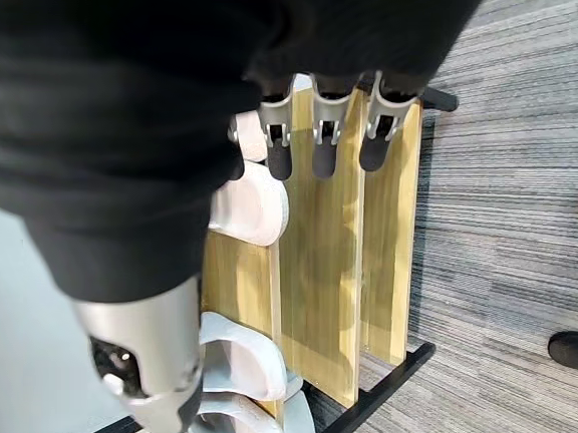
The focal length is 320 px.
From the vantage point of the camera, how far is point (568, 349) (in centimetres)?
52.2

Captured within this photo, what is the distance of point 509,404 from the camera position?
1.983ft

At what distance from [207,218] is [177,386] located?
0.038 m

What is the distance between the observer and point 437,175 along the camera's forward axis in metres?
0.654

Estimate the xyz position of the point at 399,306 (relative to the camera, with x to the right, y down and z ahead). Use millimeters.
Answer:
(219, 179, 638)

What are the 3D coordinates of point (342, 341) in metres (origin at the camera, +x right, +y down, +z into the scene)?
(0.088, 0.207, 0.518)

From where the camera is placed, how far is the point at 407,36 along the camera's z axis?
0.067 m

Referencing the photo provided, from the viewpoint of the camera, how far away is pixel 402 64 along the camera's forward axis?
0.075m

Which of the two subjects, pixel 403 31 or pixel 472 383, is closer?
pixel 403 31

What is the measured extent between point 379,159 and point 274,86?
3.42 inches

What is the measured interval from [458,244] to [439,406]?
1.216 ft

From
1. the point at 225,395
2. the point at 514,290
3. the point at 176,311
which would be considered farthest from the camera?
the point at 514,290

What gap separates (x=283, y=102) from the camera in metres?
0.130

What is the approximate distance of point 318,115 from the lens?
153 millimetres

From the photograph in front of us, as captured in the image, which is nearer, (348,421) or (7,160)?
(7,160)

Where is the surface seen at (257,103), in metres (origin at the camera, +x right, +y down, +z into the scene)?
(-0.007, -0.023, 0.066)

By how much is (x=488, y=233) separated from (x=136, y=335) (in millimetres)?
672

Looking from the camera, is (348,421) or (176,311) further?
(348,421)

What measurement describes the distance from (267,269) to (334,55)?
324 mm

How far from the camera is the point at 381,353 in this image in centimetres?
67.0

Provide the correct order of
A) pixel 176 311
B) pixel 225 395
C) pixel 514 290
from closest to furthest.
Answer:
pixel 176 311 → pixel 225 395 → pixel 514 290

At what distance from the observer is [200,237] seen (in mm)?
63

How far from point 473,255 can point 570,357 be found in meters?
0.209
